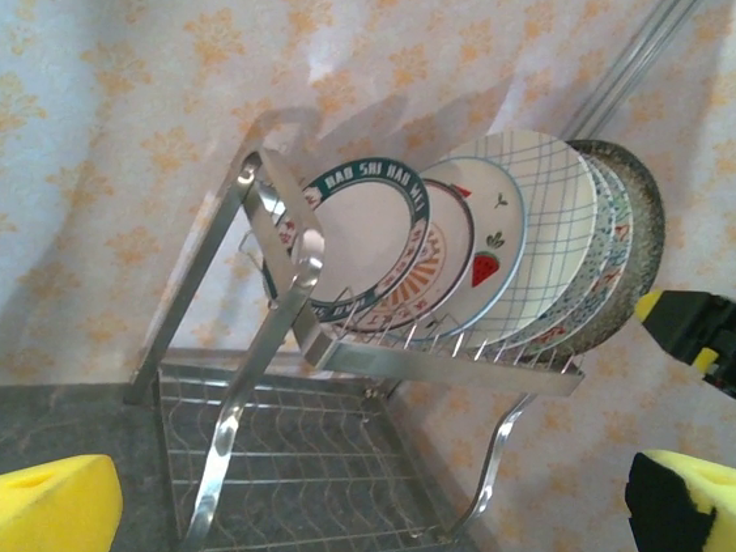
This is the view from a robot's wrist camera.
Please determine whether the rack at pixel (348, 366) is closer to the camera than the surface at (378, 412). Yes or no?
=> yes
Is the gap between the camera and the surface at (262, 1) smaller than 0.26m? Yes or no?
=> no
What's the spatial distance between the rack at pixel (348, 366) and the surface at (263, 311) in meters?
=> 0.383m
Give the depth of the surface at (600, 504) relative to the camera. Give it in meters.
=> 0.735m
